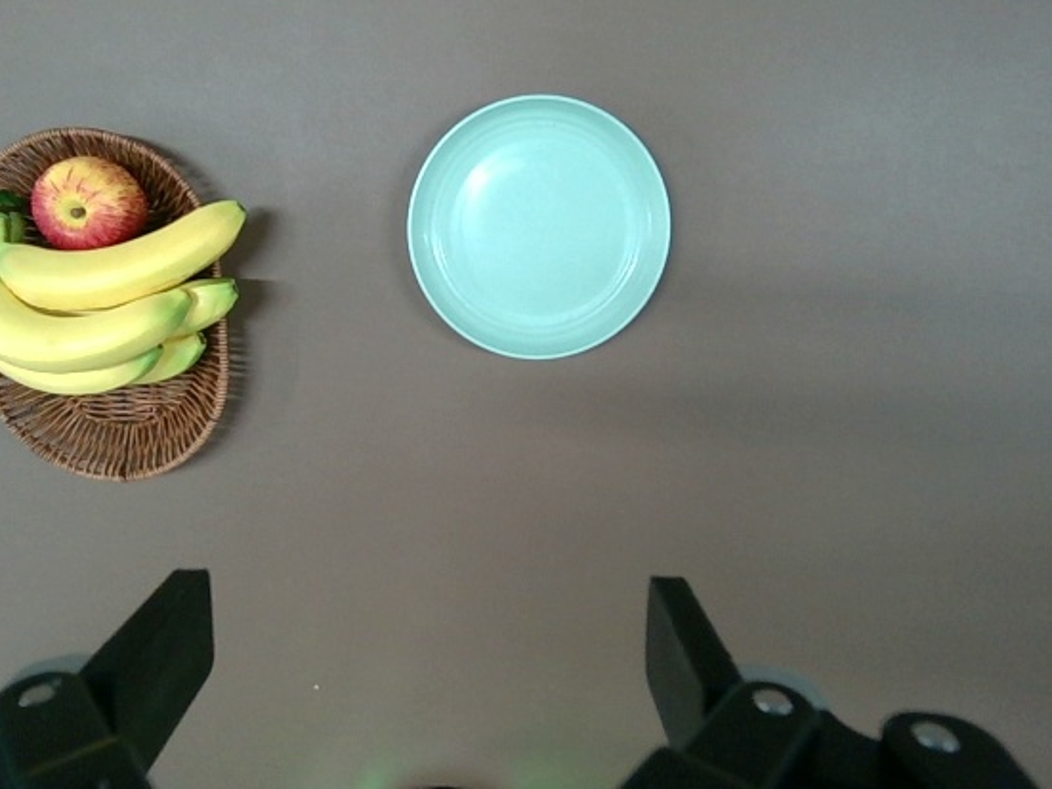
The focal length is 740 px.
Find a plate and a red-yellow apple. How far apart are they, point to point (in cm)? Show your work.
Plate: pixel (537, 207), depth: about 57.8 cm
Red-yellow apple: pixel (86, 205), depth: about 52.3 cm
Gap in the image plane: about 32.5 cm
Depth gap = 57.8 - 52.3 = 5.5 cm
Distance = sqrt(gap in the image plane^2 + depth gap^2) = sqrt(32.5^2 + 5.5^2) = 33.0 cm
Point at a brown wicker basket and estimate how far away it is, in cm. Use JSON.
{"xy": [130, 434], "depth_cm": 61.8}
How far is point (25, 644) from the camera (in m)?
0.679
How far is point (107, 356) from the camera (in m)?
0.511
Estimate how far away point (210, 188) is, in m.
0.587
